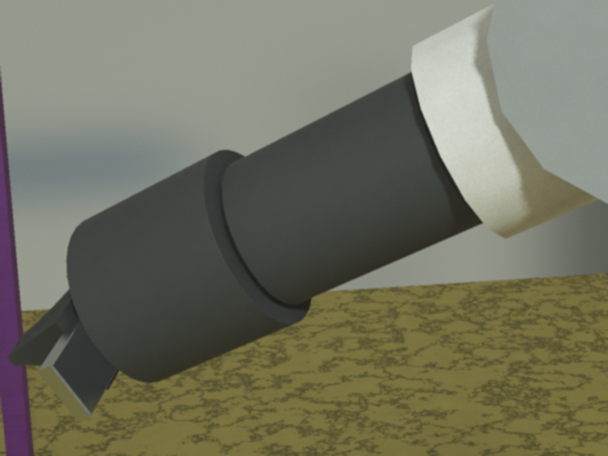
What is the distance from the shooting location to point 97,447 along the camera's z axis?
9.650 feet

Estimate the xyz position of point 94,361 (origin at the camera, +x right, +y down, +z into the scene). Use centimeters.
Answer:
(-6.7, 4.3, 35.2)

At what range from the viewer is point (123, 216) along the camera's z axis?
1.170 ft

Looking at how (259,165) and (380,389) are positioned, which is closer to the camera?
(259,165)

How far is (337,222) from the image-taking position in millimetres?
324

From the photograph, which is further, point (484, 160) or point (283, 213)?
point (283, 213)

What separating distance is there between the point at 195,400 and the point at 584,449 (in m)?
1.14

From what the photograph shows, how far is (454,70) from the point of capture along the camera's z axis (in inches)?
11.93

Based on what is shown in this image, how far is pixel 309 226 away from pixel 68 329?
0.288 ft

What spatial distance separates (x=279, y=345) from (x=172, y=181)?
3469 millimetres

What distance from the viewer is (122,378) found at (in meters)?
3.50

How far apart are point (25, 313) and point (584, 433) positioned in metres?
2.32

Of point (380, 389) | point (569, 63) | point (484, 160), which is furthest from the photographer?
point (380, 389)

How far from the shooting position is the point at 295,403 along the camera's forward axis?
126.97 inches

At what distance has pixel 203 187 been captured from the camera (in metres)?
0.34

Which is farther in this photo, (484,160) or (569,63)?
(484,160)

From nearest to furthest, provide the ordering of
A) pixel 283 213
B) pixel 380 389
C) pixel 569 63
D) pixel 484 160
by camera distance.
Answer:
pixel 569 63, pixel 484 160, pixel 283 213, pixel 380 389

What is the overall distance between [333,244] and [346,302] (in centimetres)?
401.1

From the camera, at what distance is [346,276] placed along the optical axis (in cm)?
34.1

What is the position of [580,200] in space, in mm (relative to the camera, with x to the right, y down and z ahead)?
(78, -8, 312)

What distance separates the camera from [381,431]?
2.98 metres

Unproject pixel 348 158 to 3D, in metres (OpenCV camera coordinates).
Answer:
(0.013, -0.020, 0.321)

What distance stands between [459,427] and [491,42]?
9.181ft
